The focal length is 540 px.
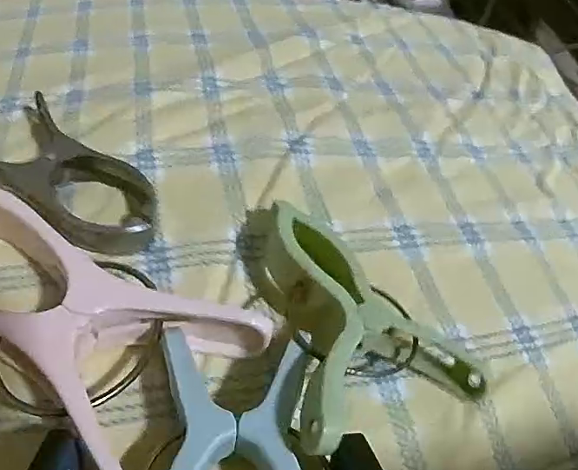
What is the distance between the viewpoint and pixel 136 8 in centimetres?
26.9

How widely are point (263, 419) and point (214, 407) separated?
0.040 feet

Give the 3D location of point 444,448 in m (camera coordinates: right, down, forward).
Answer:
(0.045, 0.057, 0.136)

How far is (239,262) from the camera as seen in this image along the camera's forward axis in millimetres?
165

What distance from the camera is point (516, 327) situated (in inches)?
6.73

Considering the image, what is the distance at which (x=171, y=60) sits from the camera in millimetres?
236

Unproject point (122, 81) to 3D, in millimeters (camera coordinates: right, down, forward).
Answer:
(-70, -69, 220)

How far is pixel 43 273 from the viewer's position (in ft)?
0.486

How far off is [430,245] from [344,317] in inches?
2.47

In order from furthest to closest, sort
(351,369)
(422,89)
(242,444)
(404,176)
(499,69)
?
(499,69)
(422,89)
(404,176)
(351,369)
(242,444)

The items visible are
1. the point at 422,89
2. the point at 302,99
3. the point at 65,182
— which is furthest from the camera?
the point at 422,89

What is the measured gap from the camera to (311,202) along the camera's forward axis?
0.620 feet

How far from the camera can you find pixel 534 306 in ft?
0.588

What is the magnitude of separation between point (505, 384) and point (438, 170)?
0.096m

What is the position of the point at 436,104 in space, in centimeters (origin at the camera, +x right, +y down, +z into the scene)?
(7.4, -6.5, 25.3)

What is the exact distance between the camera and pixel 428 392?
147 millimetres

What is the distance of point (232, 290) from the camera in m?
0.157

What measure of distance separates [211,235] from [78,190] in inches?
1.91

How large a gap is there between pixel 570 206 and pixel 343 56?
0.133 m

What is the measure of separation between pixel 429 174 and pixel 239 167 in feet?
0.255

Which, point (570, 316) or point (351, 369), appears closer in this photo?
point (351, 369)

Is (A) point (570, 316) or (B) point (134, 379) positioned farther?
(A) point (570, 316)

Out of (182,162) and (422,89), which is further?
(422,89)
